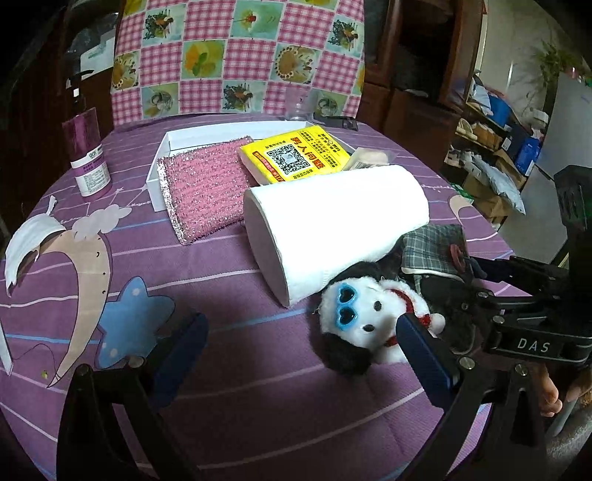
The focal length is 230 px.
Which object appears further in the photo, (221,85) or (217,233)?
(221,85)

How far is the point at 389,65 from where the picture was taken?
20.07 inches

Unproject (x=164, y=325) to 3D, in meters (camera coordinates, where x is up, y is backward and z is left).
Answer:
(-0.053, -0.128, 0.093)

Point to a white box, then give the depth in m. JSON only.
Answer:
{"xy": [207, 130], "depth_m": 0.332}

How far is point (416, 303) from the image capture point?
12.4 centimetres

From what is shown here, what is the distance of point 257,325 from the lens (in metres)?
0.141

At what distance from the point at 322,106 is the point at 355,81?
0.129 metres

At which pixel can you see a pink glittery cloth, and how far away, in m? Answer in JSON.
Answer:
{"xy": [204, 192], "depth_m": 0.182}

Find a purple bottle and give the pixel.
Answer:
(87,155)

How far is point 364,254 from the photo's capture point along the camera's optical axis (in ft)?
0.483

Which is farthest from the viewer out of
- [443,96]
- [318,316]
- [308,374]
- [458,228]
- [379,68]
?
[379,68]

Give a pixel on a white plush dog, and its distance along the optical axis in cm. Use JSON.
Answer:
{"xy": [365, 315], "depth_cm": 11.8}

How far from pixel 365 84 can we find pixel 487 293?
0.712m

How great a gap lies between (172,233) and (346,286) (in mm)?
165

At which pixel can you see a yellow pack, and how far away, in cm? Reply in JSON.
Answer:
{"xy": [296, 155], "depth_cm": 19.6}

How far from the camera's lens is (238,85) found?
1.587ft

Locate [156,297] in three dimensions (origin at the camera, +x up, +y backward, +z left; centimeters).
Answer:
(-3.7, -14.1, 10.7)

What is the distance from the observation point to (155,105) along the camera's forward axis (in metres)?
0.451

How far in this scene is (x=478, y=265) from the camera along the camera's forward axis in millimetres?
158

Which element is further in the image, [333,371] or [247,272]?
[247,272]

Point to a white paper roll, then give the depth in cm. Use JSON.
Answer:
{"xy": [333, 222], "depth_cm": 13.2}

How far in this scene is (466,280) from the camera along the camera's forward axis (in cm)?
13.6

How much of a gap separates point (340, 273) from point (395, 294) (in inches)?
1.48
